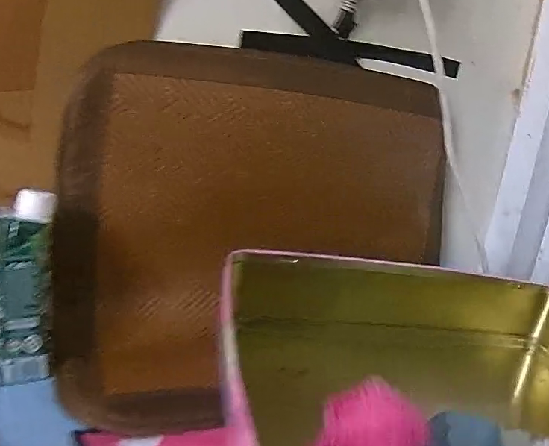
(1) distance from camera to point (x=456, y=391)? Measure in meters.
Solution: 0.40 m, roughly.
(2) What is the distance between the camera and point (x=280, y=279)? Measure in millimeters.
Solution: 435 mm or so.
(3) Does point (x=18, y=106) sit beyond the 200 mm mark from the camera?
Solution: yes
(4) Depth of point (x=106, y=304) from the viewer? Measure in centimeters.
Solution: The depth is 43 cm.
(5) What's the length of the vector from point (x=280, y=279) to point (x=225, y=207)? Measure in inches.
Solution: It comes to 3 in.
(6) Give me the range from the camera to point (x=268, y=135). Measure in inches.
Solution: Looks like 18 in.
